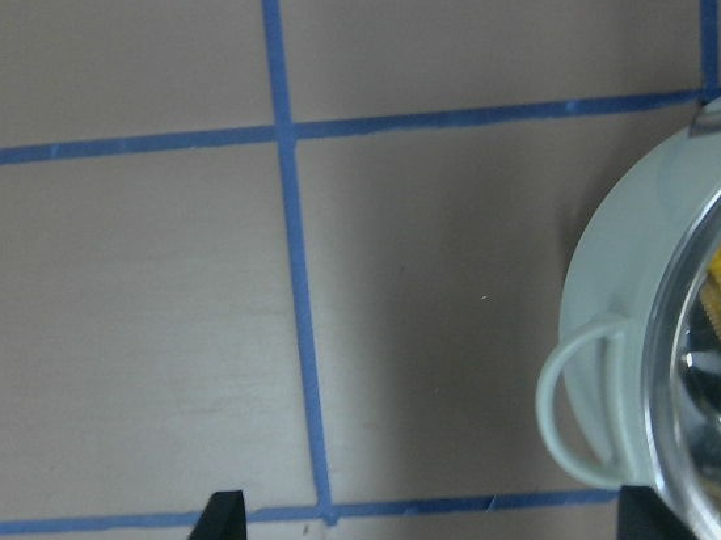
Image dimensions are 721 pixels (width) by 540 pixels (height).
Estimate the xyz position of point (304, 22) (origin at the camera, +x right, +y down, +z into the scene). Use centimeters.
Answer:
(-3.4, -15.4, 38.1)

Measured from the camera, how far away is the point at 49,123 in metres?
0.40

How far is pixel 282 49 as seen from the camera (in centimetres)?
38.4

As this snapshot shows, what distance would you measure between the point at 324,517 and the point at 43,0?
38.9 centimetres

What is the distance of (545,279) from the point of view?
0.40 metres

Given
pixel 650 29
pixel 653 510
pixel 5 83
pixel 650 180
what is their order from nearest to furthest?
pixel 653 510 → pixel 650 180 → pixel 650 29 → pixel 5 83

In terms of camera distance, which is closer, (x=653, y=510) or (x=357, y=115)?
(x=653, y=510)

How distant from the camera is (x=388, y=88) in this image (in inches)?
15.13

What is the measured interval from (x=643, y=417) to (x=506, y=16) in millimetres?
249

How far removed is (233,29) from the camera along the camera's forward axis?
1.259 ft

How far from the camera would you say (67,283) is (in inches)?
16.57

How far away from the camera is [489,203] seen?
0.39m

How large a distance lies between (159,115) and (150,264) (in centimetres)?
9.8

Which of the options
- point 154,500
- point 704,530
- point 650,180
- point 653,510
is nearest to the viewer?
point 653,510

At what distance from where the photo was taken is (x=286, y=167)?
395 mm

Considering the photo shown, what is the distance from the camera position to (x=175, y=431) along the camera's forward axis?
0.43 metres

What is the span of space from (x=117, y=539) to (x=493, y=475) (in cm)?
27.8

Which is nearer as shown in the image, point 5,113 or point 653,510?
point 653,510

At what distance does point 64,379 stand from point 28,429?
0.162 feet

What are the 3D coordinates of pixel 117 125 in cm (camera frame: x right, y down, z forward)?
(-15.7, -9.4, 40.0)

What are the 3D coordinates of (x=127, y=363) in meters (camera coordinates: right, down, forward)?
(-0.161, 0.065, 0.426)

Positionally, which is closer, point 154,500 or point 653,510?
point 653,510

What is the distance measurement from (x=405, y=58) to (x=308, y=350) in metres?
0.20
